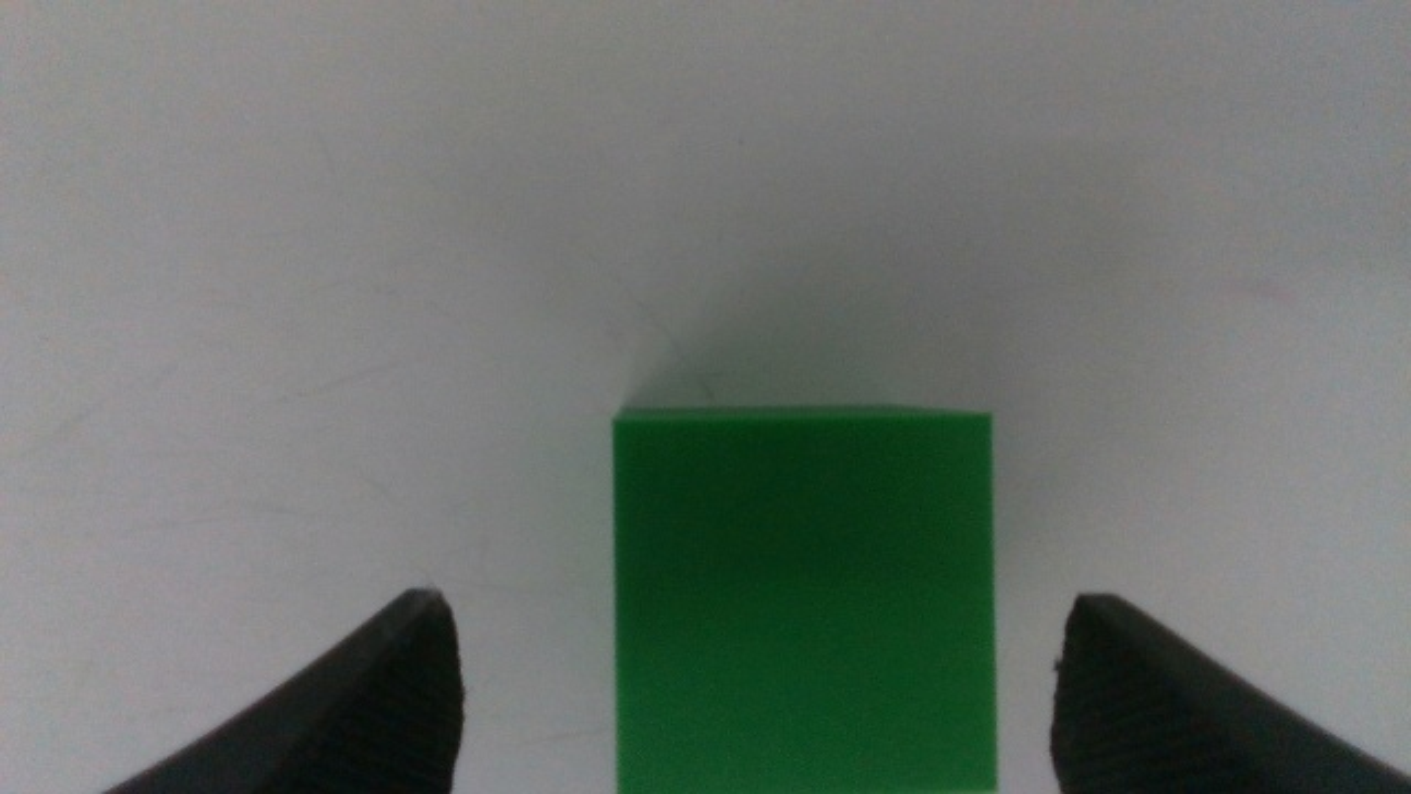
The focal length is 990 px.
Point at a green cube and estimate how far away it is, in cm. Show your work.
Pixel: (803, 596)
Endpoints: (615, 603), (992, 599)
Apparent size = √((992 - 615)² + (603 - 599)²) = 377 px
Actual size ≈ 4.8 cm
Depth = focal length × actual size / apparent size = 990 × 4.8 / 377 = 12.6 cm
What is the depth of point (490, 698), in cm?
17.0
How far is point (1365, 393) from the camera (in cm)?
17.9
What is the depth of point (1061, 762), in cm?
11.8
